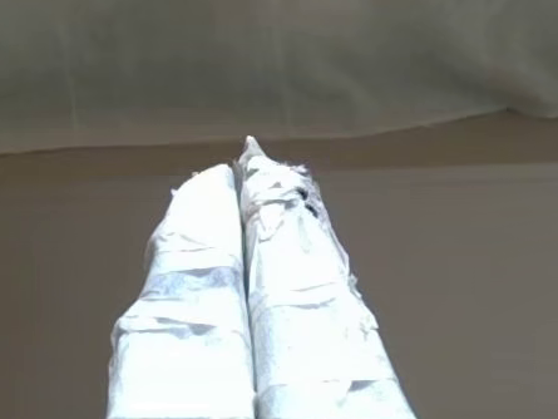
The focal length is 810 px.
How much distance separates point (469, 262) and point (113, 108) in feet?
0.931

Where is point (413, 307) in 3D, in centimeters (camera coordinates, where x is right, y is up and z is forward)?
(10.0, -7.7, 63.9)

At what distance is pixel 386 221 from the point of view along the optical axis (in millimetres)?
577

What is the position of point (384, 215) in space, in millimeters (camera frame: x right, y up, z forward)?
(70, -5, 573)

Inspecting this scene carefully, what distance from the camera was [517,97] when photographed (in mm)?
600

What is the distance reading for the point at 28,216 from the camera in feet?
1.722

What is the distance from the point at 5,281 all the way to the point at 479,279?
35.3 cm

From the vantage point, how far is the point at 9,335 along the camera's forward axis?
1.947 ft

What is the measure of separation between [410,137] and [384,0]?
9.5 centimetres

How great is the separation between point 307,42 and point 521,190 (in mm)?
178

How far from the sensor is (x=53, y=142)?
1.771 ft

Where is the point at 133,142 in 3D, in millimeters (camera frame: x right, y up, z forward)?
(-102, 46, 550)

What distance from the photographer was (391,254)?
59.7cm

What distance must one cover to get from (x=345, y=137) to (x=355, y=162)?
2.7cm

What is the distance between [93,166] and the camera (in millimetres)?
532

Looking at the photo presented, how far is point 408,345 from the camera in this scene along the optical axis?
26.28 inches

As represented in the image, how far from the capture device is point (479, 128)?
0.590 meters

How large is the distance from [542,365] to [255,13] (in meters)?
0.390
